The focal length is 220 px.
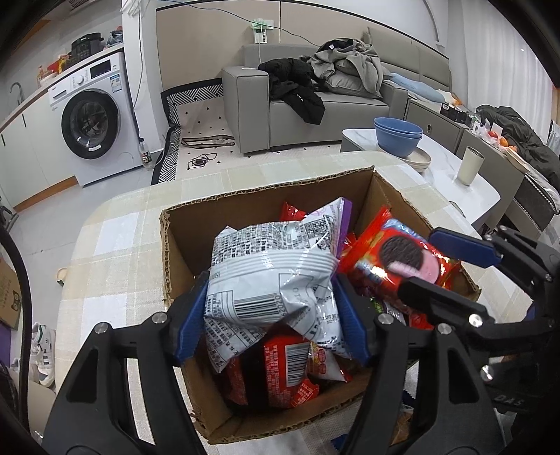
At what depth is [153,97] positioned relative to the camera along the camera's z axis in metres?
1.28

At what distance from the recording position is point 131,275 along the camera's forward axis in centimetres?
27.3

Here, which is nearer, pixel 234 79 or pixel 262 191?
pixel 262 191

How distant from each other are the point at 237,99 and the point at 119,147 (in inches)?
42.42

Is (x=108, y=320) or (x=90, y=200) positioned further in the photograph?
(x=90, y=200)

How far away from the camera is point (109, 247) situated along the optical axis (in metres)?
0.31

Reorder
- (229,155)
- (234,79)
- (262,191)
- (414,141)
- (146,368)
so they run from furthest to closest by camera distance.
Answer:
(229,155)
(234,79)
(414,141)
(262,191)
(146,368)

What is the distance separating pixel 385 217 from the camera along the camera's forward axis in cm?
16.1

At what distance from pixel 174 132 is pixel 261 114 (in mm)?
1135

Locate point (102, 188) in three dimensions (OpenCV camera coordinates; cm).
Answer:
(-157.4, -32.2, 147.4)

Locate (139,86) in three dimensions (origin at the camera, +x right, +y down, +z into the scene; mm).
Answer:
(-985, -993, 1096)

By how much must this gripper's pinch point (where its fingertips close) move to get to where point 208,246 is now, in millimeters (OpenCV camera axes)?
(-66, -12, 76)

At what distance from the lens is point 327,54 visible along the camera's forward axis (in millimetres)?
1503

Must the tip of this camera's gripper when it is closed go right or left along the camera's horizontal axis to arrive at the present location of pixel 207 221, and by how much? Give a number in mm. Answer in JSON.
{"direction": "left", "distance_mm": 62}

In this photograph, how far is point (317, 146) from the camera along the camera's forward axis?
1.69 m

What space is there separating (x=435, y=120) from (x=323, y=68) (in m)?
1.07

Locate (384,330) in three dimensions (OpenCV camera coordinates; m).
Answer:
(0.039, 0.038, 0.063)

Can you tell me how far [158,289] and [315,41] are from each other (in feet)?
8.17

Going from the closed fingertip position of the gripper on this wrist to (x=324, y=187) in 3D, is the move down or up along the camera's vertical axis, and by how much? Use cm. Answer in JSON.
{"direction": "up", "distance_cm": 7.1}

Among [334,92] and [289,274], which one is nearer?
[289,274]

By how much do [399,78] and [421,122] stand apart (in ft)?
3.05

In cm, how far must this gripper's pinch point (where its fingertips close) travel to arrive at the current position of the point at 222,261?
4.1

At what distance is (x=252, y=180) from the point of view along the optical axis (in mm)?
446

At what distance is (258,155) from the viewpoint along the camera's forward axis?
160.1 centimetres

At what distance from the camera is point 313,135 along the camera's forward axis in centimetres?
157.4

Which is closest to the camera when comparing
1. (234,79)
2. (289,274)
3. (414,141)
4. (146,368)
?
(146,368)

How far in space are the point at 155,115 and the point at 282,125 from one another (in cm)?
100.7
